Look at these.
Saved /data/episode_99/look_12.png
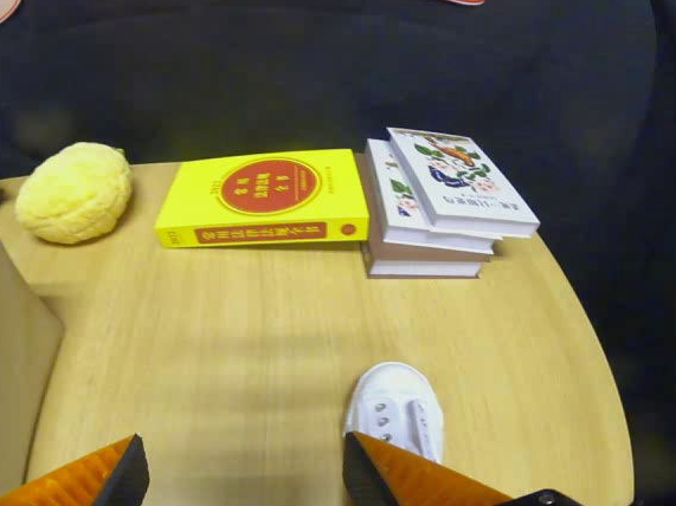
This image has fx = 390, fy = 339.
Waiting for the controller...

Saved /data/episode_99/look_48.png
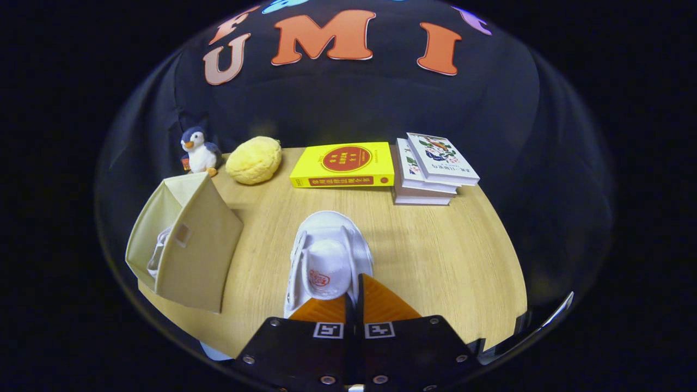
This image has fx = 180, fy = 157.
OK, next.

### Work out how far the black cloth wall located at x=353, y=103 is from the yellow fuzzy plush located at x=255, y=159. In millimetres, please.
395 mm

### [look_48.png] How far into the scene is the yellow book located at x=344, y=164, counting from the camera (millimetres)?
435 mm

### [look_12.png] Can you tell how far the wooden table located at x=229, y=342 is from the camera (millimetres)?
370 mm

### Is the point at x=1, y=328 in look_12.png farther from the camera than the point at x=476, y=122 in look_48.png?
No

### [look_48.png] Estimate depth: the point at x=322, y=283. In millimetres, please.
119 mm

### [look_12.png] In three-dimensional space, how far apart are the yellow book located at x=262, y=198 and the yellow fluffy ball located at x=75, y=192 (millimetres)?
236 mm

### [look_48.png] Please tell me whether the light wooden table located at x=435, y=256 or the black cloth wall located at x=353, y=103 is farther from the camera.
The black cloth wall

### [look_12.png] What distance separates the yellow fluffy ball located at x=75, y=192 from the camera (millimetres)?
390 mm

